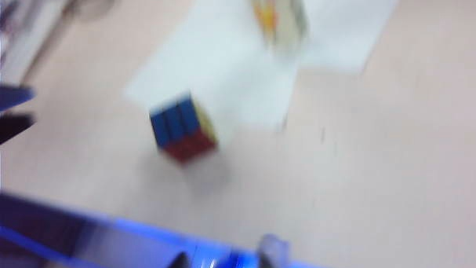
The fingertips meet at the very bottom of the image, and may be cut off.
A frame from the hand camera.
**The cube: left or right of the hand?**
left

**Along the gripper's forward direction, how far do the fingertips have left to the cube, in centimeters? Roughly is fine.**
28

